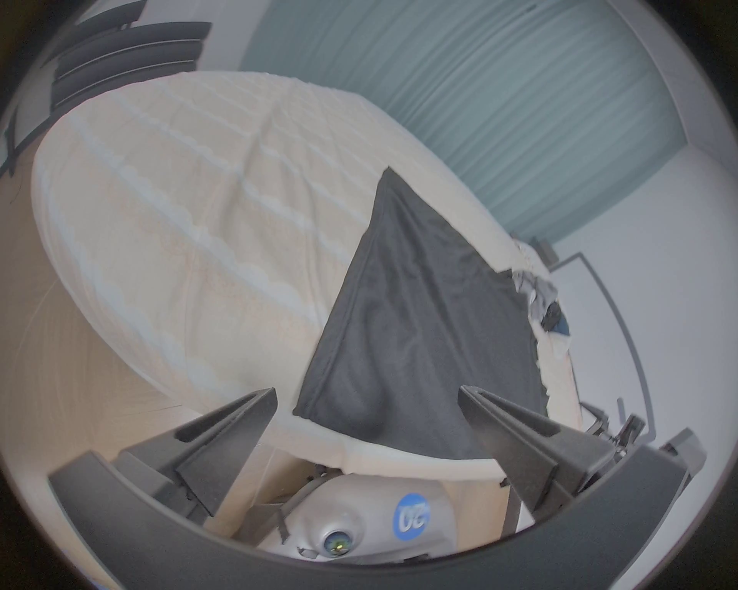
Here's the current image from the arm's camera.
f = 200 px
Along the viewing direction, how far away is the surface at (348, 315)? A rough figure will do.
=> The depth is 16 centimeters.
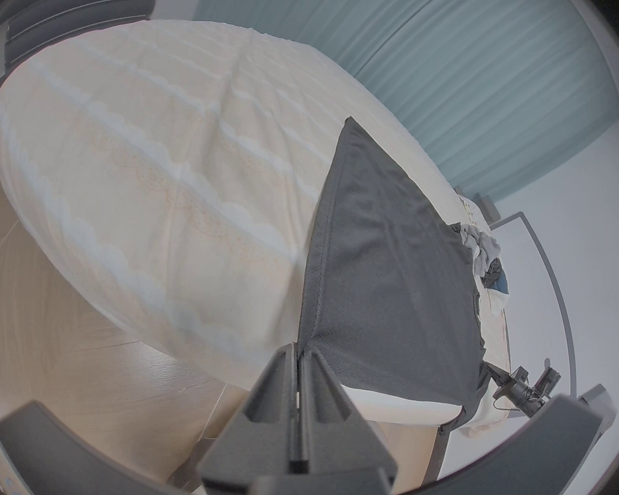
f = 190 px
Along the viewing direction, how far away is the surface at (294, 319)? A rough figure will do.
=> The depth is 13 centimeters.
